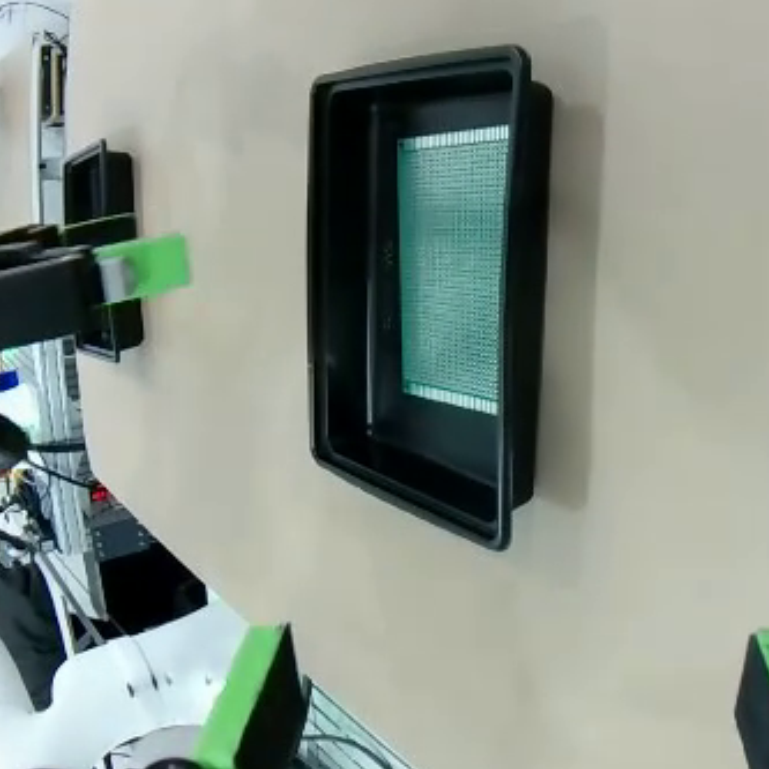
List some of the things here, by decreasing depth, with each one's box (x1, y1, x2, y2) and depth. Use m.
black plastic tray: [62, 141, 143, 360], 0.677 m
black plastic tray: [307, 46, 552, 550], 0.355 m
green perforated board: [397, 125, 510, 413], 0.345 m

